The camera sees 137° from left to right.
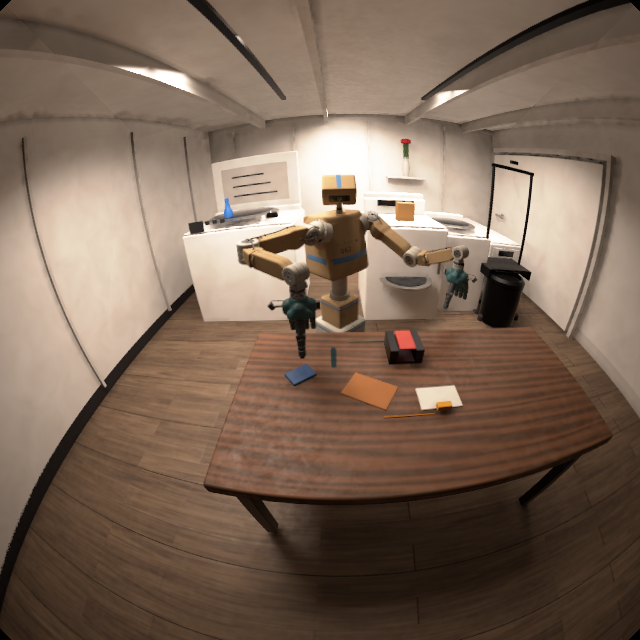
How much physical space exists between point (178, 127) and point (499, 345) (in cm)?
468.0

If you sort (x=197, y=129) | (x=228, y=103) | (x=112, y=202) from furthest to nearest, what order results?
(x=197, y=129) > (x=228, y=103) > (x=112, y=202)

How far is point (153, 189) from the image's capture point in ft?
8.845

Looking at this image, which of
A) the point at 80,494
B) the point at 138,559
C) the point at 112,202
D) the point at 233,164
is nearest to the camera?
the point at 138,559

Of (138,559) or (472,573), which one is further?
(138,559)

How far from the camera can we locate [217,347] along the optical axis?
8.783ft

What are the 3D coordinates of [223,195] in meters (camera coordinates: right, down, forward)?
(-1.307, -1.686, 3.203)

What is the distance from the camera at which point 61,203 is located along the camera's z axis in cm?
137.4

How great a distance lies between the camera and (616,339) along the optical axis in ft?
5.266

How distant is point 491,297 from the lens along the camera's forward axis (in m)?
2.580

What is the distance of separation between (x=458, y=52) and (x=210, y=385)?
11.373ft

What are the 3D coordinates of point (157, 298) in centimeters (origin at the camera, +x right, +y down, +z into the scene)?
(-209.0, -27.7, 300.8)

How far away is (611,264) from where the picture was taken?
1.630m

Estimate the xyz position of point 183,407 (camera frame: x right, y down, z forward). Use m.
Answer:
(-1.141, 0.732, 1.962)

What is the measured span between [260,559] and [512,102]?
15.171ft

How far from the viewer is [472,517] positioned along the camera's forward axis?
3.540 ft

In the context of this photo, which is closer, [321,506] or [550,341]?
[321,506]

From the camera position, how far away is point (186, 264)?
3709mm

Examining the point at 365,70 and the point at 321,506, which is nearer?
the point at 321,506

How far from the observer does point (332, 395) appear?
3.432ft

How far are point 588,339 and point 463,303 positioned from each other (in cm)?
178.8

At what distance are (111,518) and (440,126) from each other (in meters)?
6.486

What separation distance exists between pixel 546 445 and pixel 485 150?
5286mm
